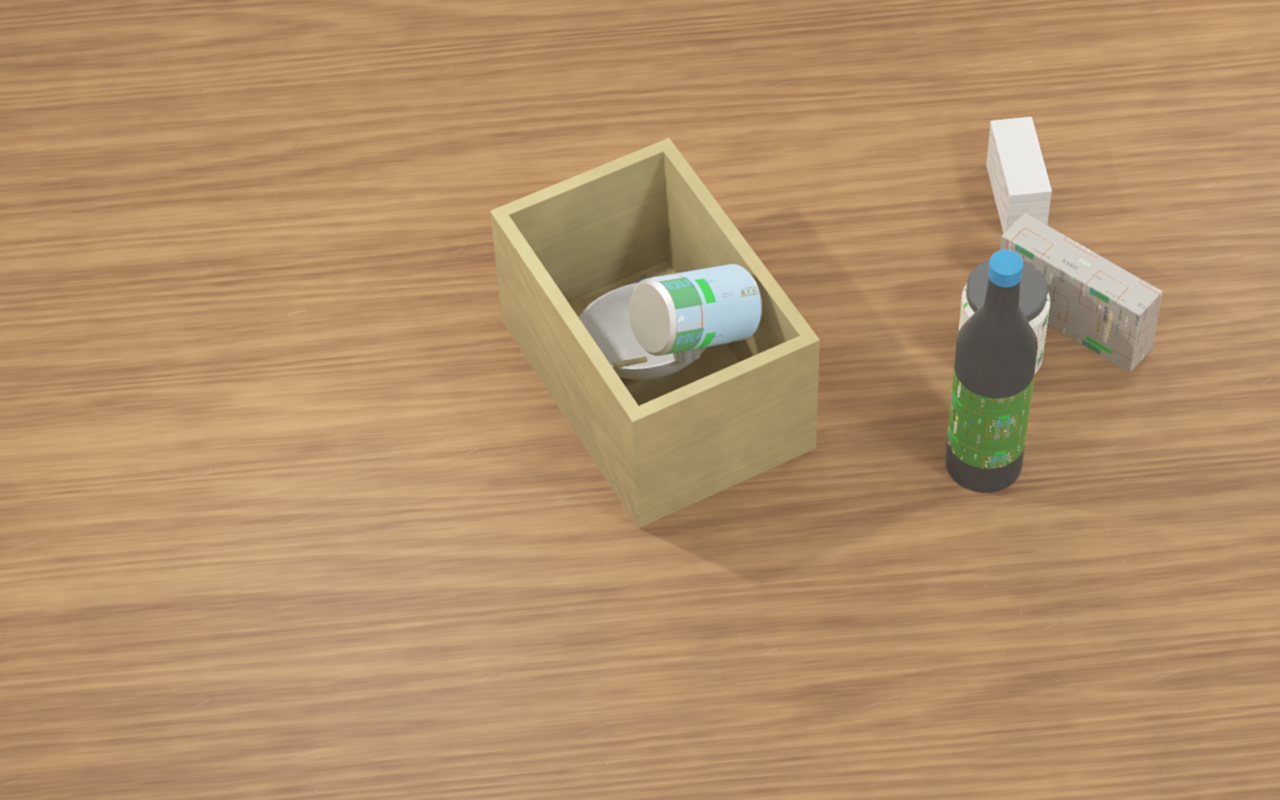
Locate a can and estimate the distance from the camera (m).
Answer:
(695, 309), 2.635 m

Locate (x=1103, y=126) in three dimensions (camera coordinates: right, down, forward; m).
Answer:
(0.502, -0.297, 3.040)

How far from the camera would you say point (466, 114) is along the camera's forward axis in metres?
3.078

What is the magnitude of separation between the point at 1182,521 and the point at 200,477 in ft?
3.164

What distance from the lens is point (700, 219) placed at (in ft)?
9.133

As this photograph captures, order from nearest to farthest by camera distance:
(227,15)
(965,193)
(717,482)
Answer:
(717,482) < (965,193) < (227,15)

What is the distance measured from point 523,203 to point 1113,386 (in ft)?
2.035

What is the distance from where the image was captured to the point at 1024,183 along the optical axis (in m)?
2.900

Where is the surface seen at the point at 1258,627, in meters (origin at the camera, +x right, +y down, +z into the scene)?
(0.582, 0.214, 2.638)

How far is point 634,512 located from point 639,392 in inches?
6.35

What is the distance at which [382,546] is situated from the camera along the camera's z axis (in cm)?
272.4

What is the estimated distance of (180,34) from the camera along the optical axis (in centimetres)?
316.7

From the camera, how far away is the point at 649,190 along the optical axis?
2.838m

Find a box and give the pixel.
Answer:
(1089,293)

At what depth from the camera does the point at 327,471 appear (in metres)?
2.782

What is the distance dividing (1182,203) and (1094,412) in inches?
11.90

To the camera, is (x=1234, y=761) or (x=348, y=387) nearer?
(x=1234, y=761)

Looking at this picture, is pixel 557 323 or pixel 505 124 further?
pixel 505 124

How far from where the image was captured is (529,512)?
2.744 m
